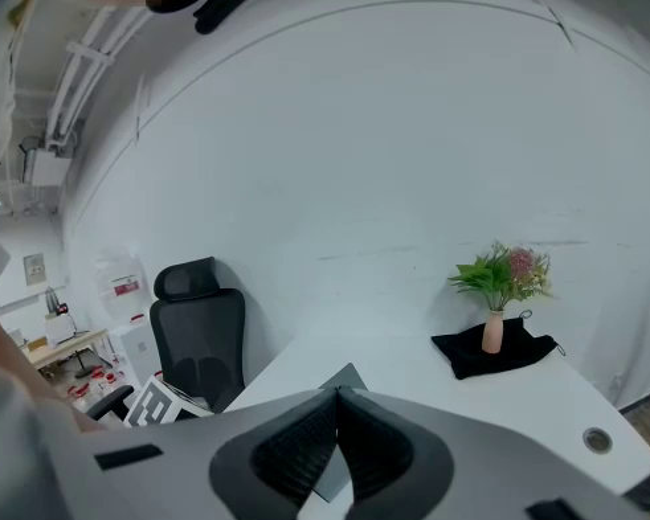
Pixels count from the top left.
### From the camera's viewpoint, is the black office chair at pixel x=195, y=331 closer in than the black cloth at pixel x=501, y=352?
[A] No
[B] Yes
A

### What is the distance between the black cloth at pixel x=501, y=352 and the black office chair at pixel x=195, y=331, measured point to point?
[A] 163.6 cm
[B] 239.7 cm
[C] 76.1 cm
[D] 111.6 cm
D

### What depth does the camera see the point at x=339, y=299 at?
[A] 118.7 cm
[B] 68.1 cm
B

### What's the distance to the point at x=343, y=131 from the camera position?
[A] 40.2 cm
[B] 61.5 cm
B

### How far away from the viewer does the point at x=425, y=113 sit?
[A] 21.6 cm
[B] 13.8 cm
[C] 33.8 cm
[D] 52.9 cm
D

